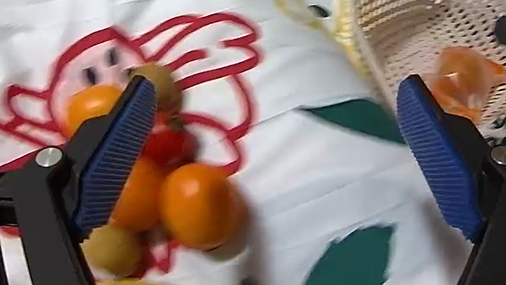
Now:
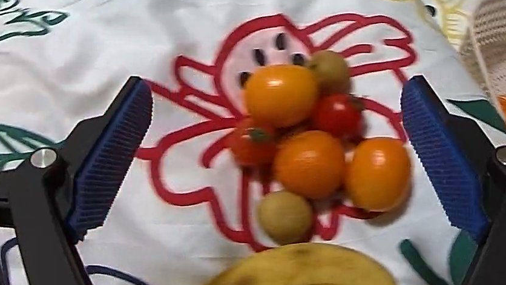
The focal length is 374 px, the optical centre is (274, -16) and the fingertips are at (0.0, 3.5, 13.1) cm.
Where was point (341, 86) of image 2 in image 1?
[166, 102]
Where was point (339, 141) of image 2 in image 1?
[159, 167]
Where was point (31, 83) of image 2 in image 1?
out of view
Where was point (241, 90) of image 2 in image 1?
[68, 114]
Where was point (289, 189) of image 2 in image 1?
[115, 221]
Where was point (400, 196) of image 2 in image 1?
[225, 230]
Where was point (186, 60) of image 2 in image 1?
[18, 89]
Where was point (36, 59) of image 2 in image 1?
out of view
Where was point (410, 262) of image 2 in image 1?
out of view
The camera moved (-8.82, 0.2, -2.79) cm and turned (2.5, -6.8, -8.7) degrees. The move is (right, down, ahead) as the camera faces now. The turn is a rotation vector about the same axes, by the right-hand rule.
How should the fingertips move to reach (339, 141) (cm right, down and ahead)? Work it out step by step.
Match in image 1: (159, 167)
Lens distortion: too large to triangulate
Depth ≈ 20.1 cm
Right of the camera ≈ 3.8 cm
Down from the camera ≈ 9.1 cm
From the fingertips = (right, down, depth) - fingertips = (3.8, 9.1, 20.1) - (0.0, 3.5, 13.1) = (3.8, 5.6, 7.0) cm
Would the fingertips close on that exact spot? no
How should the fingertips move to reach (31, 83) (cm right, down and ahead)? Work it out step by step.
Match in image 1: out of view, so can't triangulate
Depth ≈ 17.8 cm
Right of the camera ≈ -14.1 cm
Down from the camera ≈ 5.8 cm
From the fingertips = (right, down, depth) - fingertips = (-14.1, 5.8, 17.8) - (0.0, 3.5, 13.1) = (-14.1, 2.3, 4.7) cm
Would the fingertips close on that exact spot? no
